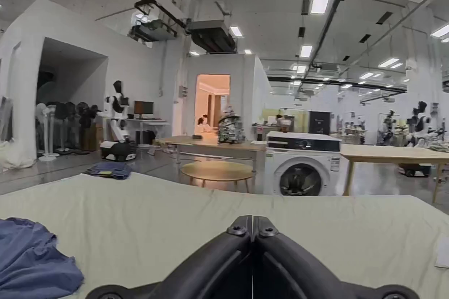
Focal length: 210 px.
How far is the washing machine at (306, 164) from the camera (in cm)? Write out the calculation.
Real size ≈ 59.0 cm
Edges: (265, 162), (339, 166)
Size in the image = √((339 − 265)² + (166 − 162)²) = 74 px
Depth = focal length × real size / size in the image = 210 × 59.0 / 74 = 167.4 cm
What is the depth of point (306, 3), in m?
6.547
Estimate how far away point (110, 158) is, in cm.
335.7
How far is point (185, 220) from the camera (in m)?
0.708
